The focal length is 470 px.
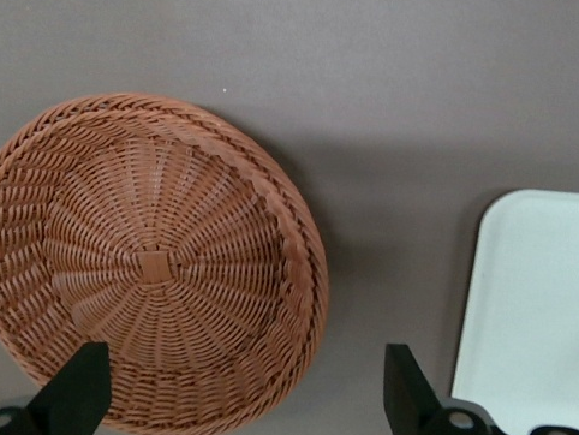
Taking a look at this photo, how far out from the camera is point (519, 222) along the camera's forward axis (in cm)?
37.2

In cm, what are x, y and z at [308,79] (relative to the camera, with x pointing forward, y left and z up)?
(36.1, -1.5, 10.8)

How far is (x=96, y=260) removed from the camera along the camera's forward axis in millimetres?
412

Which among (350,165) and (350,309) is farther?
(350,309)

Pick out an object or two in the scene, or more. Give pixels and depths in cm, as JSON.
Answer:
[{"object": "basket", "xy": [147, 261], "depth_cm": 40.0}, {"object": "tray", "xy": [571, 302], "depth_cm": 38.6}]

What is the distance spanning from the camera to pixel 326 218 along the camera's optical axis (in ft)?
1.28

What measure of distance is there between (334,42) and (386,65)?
43mm

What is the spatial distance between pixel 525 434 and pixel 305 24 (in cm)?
39.9

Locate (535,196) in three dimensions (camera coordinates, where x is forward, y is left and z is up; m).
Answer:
(0.364, -0.192, 0.017)

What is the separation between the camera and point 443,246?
386mm

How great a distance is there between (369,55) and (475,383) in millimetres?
296

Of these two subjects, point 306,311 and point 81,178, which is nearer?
point 306,311

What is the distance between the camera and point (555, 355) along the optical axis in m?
0.40

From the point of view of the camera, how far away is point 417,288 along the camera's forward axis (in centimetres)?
39.9

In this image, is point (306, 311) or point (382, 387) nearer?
point (306, 311)

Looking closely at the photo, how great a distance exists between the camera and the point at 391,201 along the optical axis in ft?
1.25

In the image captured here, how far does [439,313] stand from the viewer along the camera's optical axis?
403 millimetres

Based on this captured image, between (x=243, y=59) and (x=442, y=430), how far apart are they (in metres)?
0.32
